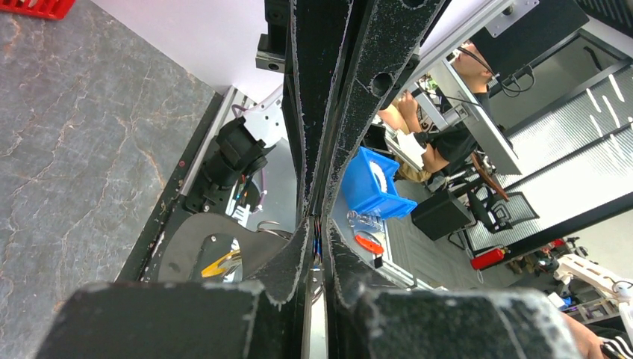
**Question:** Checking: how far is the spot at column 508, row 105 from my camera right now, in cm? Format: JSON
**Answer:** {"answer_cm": 476.4}

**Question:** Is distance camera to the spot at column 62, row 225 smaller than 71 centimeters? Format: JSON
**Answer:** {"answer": true}

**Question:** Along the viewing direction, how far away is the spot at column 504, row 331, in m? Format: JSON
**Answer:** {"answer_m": 0.030}

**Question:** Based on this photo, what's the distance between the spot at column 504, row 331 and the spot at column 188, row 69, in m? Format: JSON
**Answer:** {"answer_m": 0.836}

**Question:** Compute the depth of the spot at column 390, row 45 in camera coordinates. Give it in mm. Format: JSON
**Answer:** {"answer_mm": 111}

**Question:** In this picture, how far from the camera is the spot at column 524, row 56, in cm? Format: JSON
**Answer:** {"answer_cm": 81.1}

